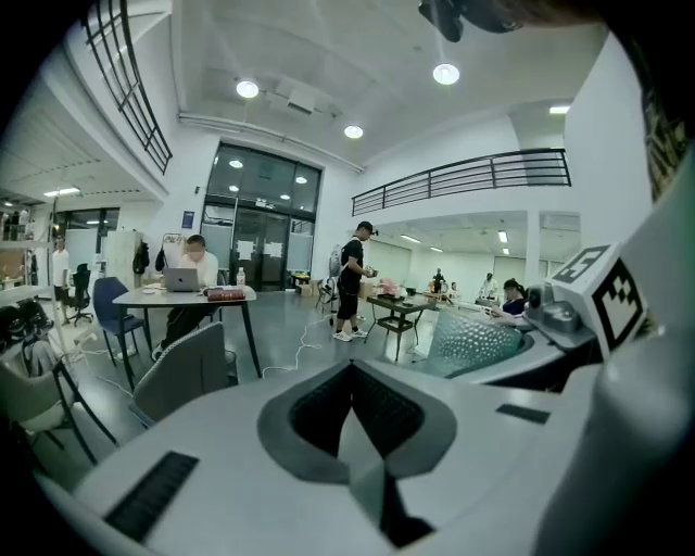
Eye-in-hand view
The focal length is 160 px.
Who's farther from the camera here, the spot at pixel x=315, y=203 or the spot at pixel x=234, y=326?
the spot at pixel x=315, y=203

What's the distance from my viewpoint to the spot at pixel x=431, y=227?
4.36 m

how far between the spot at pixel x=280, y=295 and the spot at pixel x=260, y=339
2.74 m

